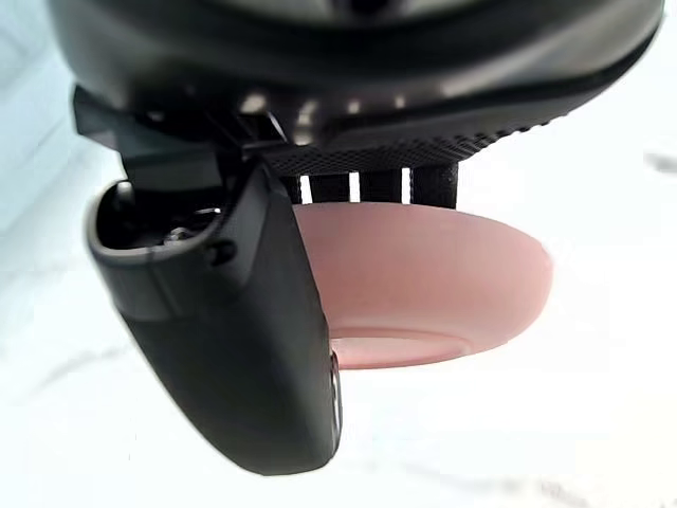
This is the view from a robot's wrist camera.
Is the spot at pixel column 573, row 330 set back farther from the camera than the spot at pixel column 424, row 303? Yes
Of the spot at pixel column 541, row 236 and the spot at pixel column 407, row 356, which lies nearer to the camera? Going with the spot at pixel column 407, row 356.
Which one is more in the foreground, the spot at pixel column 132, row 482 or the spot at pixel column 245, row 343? The spot at pixel column 245, row 343 sits closer.
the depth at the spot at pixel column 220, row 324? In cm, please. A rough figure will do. I'd say 5cm.
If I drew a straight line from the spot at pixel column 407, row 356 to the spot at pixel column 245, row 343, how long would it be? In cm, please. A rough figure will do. Looks like 12cm.
